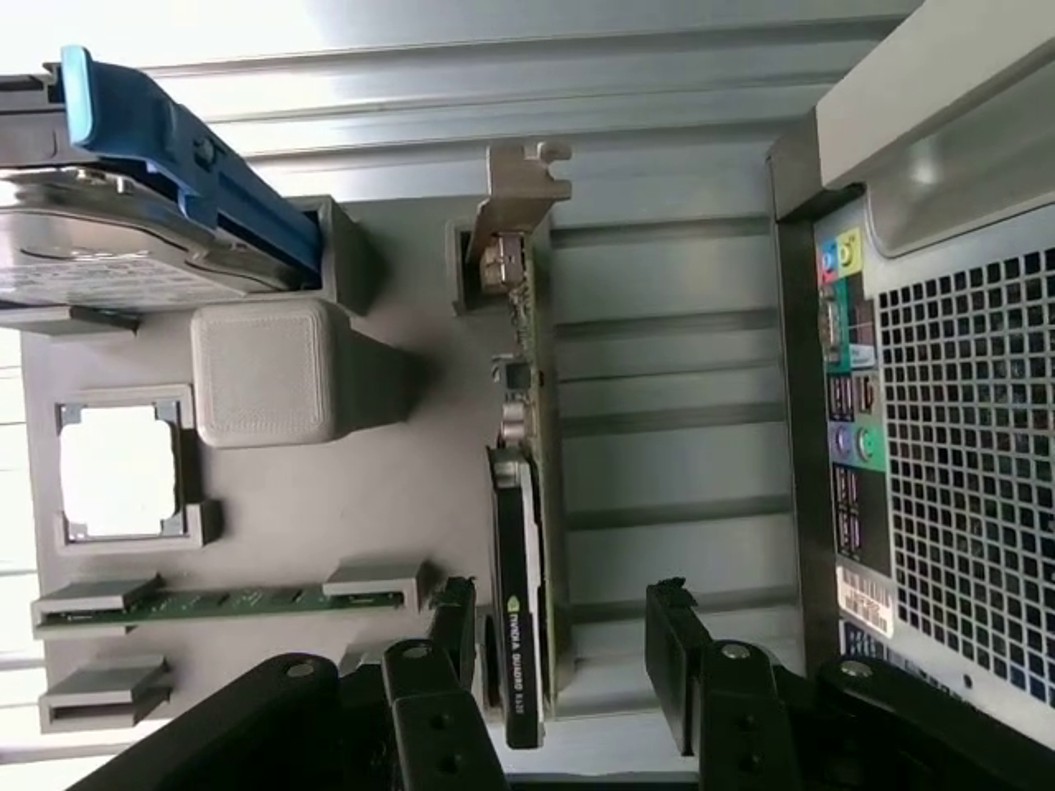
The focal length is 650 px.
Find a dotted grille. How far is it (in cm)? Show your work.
Location: (968, 336)
Edge pixels: (966, 272), (966, 658)
Apparent size = 658 - 272 = 386 px
Actual size ~ 11.0 cm
Depth = focal length * actual size / apparent size = 650 * 11.0 / 386 = 18.5 cm
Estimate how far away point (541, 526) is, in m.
0.192
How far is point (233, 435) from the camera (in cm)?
12.7
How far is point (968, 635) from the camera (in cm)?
18.6
